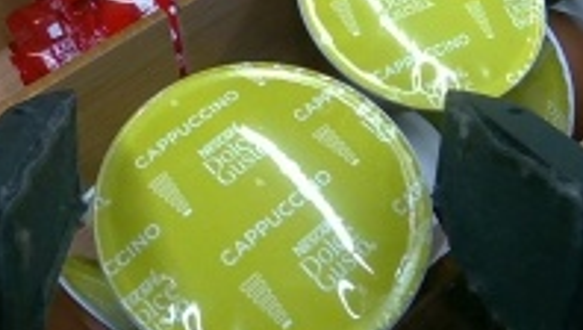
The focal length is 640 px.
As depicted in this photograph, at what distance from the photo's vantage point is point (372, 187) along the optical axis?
0.104 meters

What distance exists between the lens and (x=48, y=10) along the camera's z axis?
166 millimetres

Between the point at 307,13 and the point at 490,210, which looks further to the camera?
the point at 307,13

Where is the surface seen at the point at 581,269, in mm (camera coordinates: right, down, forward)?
(30, 10, 72)

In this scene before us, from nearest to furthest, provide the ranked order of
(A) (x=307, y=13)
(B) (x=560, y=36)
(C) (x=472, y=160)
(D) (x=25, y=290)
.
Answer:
1. (D) (x=25, y=290)
2. (C) (x=472, y=160)
3. (A) (x=307, y=13)
4. (B) (x=560, y=36)

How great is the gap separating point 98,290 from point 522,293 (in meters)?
0.072

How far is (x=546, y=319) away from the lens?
0.078 m

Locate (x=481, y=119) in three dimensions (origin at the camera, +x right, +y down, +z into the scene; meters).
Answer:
(0.025, -0.007, 0.091)

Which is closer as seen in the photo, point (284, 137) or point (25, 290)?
point (25, 290)

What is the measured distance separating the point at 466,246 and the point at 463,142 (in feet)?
0.047

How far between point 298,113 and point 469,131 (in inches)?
1.13

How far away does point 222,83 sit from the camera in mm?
111

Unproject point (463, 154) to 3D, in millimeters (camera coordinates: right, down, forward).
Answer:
(24, -2, 94)

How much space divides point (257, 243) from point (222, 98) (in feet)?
0.086

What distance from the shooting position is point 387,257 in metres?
0.100

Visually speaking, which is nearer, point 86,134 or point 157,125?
point 157,125

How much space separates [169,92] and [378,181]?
38 mm

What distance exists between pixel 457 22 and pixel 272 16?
0.042 metres

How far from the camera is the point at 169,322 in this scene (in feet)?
0.309

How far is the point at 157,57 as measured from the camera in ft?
0.442

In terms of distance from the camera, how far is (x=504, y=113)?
0.091 meters

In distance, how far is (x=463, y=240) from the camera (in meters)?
0.096

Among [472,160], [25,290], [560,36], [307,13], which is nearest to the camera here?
[25,290]
